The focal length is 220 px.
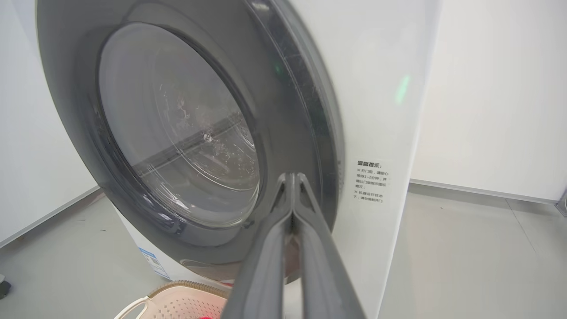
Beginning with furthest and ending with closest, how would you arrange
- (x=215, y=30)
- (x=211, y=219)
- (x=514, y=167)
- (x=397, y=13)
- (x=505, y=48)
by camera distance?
(x=514, y=167) > (x=505, y=48) > (x=211, y=219) > (x=215, y=30) > (x=397, y=13)

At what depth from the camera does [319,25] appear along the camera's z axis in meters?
0.16

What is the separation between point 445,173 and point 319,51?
2.683 feet

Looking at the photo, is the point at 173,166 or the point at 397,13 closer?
the point at 397,13

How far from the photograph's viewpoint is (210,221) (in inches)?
14.08

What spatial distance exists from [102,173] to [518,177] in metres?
1.11

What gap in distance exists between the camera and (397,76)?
15.5cm

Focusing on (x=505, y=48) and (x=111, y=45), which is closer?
(x=111, y=45)

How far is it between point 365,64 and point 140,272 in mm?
797

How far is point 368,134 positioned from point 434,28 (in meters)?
0.08

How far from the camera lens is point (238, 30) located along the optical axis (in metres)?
0.15

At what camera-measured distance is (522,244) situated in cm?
61.6

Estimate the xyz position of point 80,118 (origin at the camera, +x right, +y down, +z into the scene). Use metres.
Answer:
(-0.314, -0.063, 0.329)

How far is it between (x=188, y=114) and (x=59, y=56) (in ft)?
0.57

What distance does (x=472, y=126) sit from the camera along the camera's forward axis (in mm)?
649

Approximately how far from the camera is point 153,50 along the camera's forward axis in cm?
25.8

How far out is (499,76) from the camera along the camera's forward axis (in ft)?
1.83

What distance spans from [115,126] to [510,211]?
1.17 metres

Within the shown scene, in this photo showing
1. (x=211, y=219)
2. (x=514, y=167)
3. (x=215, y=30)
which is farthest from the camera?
(x=514, y=167)

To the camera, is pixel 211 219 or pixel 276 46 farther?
pixel 211 219

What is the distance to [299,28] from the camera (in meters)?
0.15

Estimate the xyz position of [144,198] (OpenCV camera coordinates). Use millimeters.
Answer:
(-249, 71, 389)

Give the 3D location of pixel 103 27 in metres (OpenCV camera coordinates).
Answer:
(-0.198, -0.146, 0.231)
